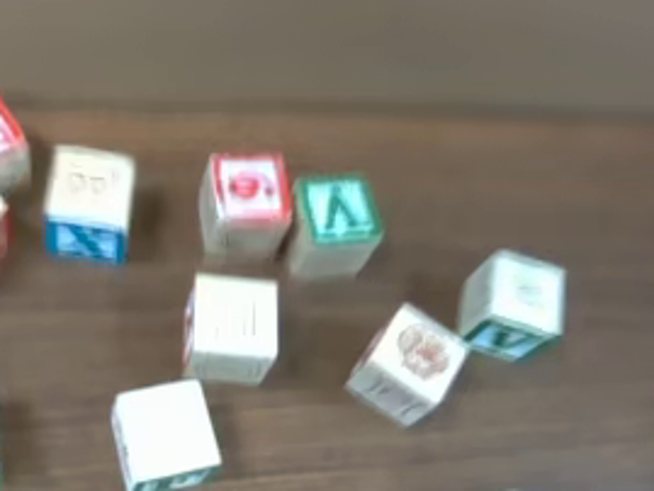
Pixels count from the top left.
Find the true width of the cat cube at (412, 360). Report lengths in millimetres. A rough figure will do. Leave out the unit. 31
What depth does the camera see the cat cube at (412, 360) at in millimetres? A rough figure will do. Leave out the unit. 288
